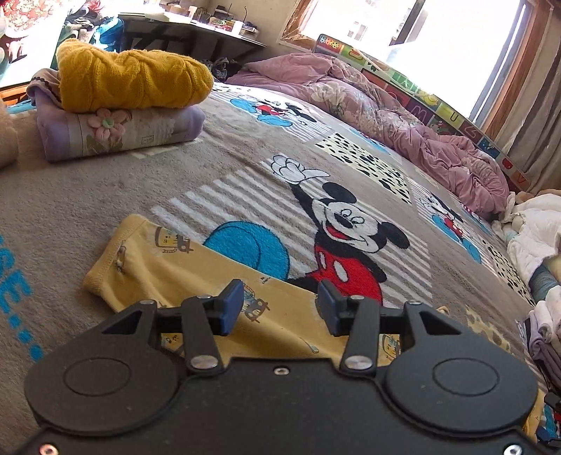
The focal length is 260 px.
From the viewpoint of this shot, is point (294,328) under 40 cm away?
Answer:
yes
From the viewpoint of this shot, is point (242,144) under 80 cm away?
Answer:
yes
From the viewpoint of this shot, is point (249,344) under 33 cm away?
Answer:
yes
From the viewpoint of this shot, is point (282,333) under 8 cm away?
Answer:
no
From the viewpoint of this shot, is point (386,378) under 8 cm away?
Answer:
yes
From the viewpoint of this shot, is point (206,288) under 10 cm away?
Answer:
no
